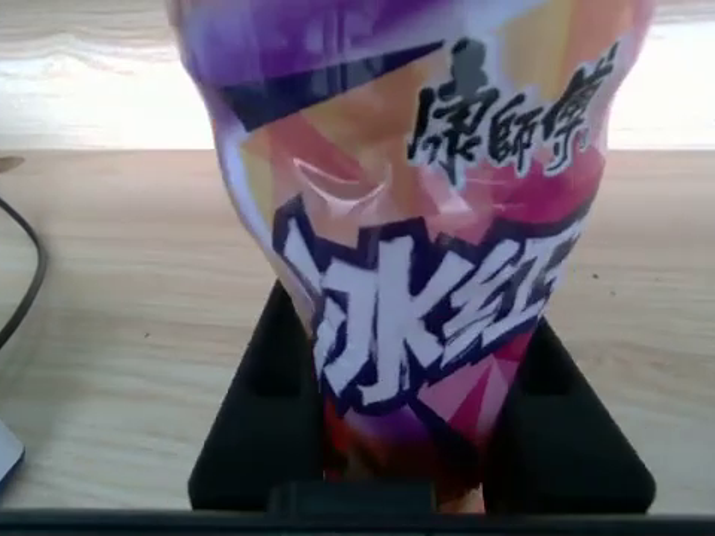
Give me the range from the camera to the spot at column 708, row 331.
I'd estimate 19.6 cm.
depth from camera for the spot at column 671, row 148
Roughly 31.5 cm from the viewpoint.
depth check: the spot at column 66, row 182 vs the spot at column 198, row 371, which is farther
The spot at column 66, row 182, I'd say.
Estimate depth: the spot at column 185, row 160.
It's about 37.2 cm away.
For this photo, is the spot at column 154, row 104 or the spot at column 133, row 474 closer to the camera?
Closer: the spot at column 133, row 474
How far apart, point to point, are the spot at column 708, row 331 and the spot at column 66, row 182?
It's about 41.1 cm.
